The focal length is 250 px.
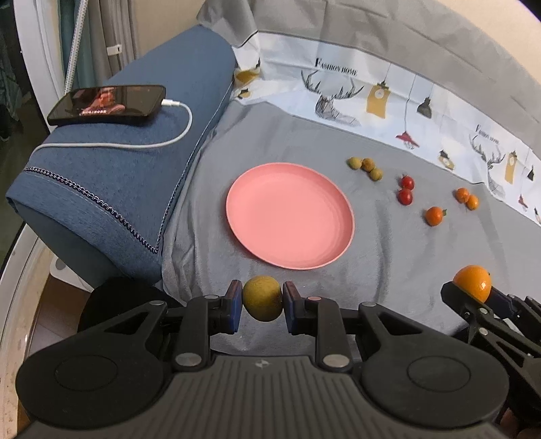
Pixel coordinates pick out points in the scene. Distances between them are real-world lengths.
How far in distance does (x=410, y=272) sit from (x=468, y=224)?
27.8cm

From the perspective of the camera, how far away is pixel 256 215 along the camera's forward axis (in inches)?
15.15

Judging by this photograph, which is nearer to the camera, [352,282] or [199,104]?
[352,282]

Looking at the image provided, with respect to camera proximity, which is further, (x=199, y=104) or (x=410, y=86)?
(x=410, y=86)

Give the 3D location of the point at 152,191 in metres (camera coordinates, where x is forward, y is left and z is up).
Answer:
(0.277, 0.133, 0.041)

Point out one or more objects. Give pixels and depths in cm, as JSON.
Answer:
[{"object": "pink plate", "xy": [289, 214], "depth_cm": 39.6}, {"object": "small yellow-green fruit", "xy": [262, 297], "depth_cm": 12.8}, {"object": "blue armrest", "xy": [135, 175], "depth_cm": 24.6}, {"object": "phone", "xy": [108, 106], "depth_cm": 24.3}]

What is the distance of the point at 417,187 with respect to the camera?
0.499 m

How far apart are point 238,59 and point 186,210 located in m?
0.427

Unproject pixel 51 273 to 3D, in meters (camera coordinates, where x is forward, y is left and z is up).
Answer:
(0.674, 0.790, -0.176)

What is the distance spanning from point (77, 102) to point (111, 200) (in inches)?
6.87

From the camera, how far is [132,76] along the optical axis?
0.317 m

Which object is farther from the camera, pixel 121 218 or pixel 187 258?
pixel 187 258

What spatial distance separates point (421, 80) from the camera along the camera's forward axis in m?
0.555

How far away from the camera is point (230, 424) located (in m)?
0.038

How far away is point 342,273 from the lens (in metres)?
0.355

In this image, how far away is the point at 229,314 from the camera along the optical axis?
98 millimetres

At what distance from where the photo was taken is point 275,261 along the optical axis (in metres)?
0.342

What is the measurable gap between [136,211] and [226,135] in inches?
11.00
